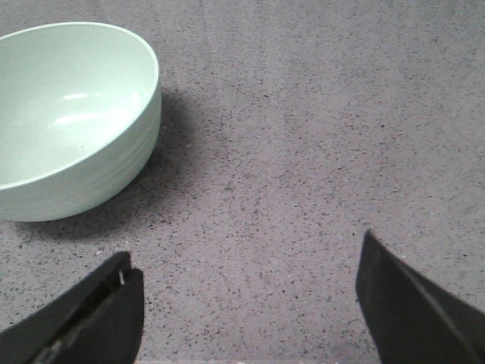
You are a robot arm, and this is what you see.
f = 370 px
the bowl at 81,98 distance from fingertips = 33 cm
